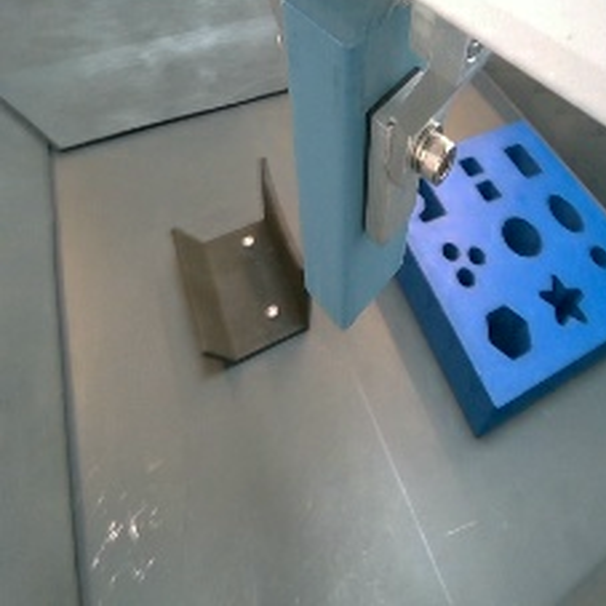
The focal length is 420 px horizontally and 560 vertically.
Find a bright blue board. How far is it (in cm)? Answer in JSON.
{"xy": [513, 276], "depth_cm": 41.0}
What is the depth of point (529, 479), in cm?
36.6
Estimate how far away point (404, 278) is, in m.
0.44
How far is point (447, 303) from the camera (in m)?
0.39
